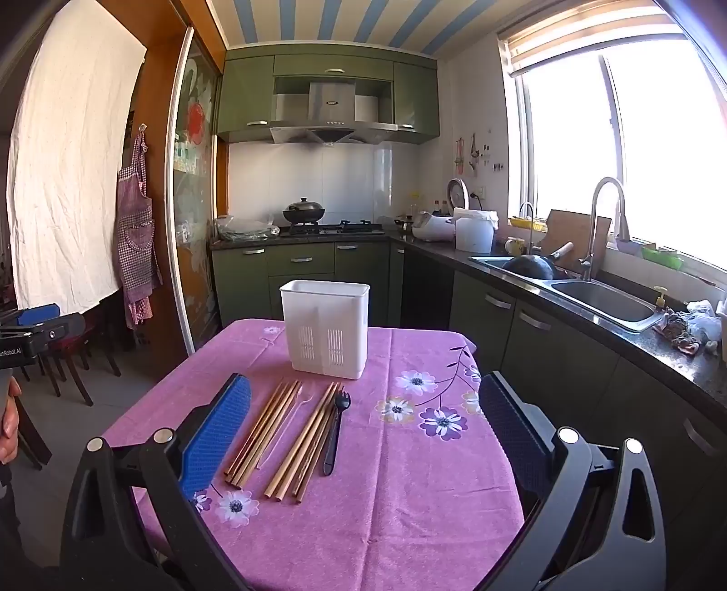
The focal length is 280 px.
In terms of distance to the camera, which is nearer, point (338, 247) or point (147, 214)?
point (147, 214)

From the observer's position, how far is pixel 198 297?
1.538m

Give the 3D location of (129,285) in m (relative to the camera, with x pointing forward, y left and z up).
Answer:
(1.050, 1.164, 0.073)

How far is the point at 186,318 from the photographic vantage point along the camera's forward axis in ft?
4.280

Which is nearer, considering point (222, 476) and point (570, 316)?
point (222, 476)

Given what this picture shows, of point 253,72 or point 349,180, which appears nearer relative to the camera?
point 253,72

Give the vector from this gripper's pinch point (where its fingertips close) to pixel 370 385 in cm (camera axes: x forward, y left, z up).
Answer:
(33.6, -1.6, -10.9)

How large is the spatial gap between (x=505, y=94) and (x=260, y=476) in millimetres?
2043

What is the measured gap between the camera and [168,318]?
4.173ft

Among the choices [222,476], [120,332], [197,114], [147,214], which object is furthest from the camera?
[120,332]

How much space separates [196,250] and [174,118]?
83.1 centimetres

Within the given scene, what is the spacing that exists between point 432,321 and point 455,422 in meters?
1.069

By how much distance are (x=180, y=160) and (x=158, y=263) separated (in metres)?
0.588

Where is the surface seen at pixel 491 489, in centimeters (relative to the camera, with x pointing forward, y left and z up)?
(24.8, -15.4, -22.3)

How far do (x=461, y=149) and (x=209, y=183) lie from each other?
6.215ft

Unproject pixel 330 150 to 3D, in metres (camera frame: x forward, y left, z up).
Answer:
(2.176, 0.267, 1.296)

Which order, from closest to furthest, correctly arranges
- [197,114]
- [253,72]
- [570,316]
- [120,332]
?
[570,316], [197,114], [253,72], [120,332]

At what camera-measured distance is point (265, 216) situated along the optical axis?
87.22 inches

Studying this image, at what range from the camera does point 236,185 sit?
2.089 metres

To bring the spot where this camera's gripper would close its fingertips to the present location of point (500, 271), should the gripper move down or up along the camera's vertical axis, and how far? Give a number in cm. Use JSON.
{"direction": "up", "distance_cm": 14.2}

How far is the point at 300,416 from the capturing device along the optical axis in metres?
0.386

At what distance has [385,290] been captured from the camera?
6.890 feet

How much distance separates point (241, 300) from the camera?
1.900m

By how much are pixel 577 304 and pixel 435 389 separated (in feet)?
1.659

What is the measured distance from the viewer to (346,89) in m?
1.752

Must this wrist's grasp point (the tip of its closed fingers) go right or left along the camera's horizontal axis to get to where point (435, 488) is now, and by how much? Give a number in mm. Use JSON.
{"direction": "right", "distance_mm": 85}

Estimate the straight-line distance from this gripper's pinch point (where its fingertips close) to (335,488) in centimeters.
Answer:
22.8
